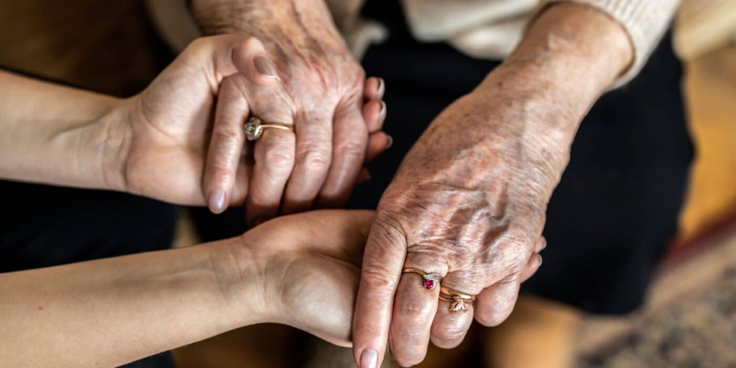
Q1. What's the depth to the gold ring at (259, 128)?
A. 11 cm B. 38 cm C. 71 cm D. 21 cm
A1. B. 38 cm

Q2. Tell me if the spot at (410, 198) is beyond 17 cm from the camera.
A. Yes B. No
A2. A. Yes

Q3. Depth estimate for the spot at (251, 265), please.
A. 35 cm B. 21 cm C. 12 cm
A3. A. 35 cm

Q4. Give me the depth of the spot at (287, 139).
A. 38 cm B. 18 cm
A4. A. 38 cm

Q5. Does the spot at (261, 290) fall at a range of less than 70 cm from the camera?
A. Yes B. No
A5. A. Yes

